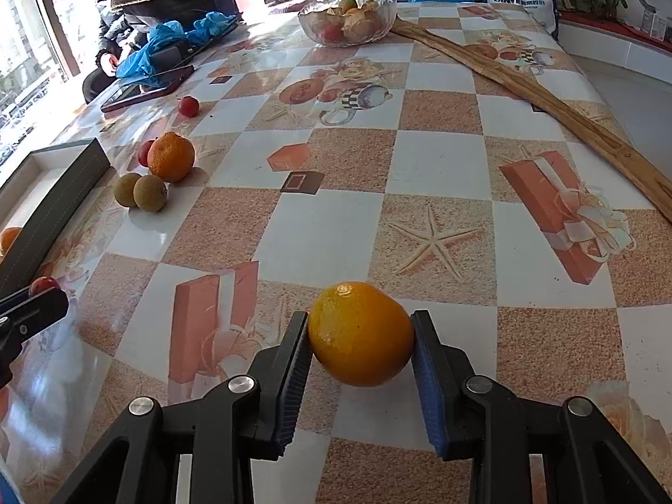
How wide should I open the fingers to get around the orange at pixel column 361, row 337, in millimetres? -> 35
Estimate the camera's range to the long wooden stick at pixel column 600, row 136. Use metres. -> 0.190
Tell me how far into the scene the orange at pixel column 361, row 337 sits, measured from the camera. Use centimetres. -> 9.7
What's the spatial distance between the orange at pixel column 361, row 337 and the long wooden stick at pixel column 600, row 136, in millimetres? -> 218
